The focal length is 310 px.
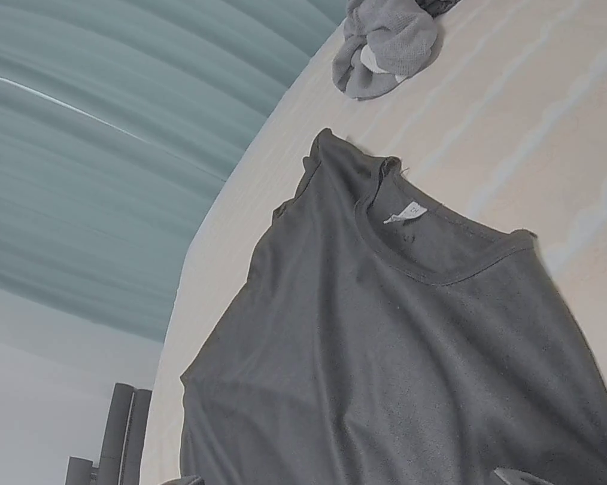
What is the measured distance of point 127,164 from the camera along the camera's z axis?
5.461 ft

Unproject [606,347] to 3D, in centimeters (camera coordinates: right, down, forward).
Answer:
(13.2, 3.7, 9.2)

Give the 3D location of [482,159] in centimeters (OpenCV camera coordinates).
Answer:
(13.0, -6.8, 21.2)

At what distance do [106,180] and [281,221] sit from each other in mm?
1702

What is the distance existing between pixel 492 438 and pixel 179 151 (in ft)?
6.028

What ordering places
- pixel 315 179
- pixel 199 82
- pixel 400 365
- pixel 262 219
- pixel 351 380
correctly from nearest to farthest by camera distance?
pixel 400 365 < pixel 351 380 < pixel 315 179 < pixel 262 219 < pixel 199 82

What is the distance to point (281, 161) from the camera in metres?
0.697

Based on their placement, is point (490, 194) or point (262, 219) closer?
point (490, 194)

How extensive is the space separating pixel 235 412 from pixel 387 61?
0.484 meters

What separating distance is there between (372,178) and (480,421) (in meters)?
0.246

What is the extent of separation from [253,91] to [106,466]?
8.068ft

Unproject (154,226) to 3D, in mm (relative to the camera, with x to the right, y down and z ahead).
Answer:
(-938, -127, 1913)

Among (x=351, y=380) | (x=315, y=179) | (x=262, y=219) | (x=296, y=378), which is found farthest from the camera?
(x=262, y=219)

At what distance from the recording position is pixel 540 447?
0.286ft

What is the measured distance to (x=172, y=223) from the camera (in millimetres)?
1913

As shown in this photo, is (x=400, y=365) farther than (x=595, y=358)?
Yes

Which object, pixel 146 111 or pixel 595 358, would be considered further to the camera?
pixel 146 111

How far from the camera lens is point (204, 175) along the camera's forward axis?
5.798 ft

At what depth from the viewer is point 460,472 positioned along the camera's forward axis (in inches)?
4.32

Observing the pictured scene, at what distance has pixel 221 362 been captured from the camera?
1.503ft

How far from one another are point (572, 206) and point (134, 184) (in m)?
1.981

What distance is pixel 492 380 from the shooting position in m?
0.124

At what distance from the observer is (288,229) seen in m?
0.430
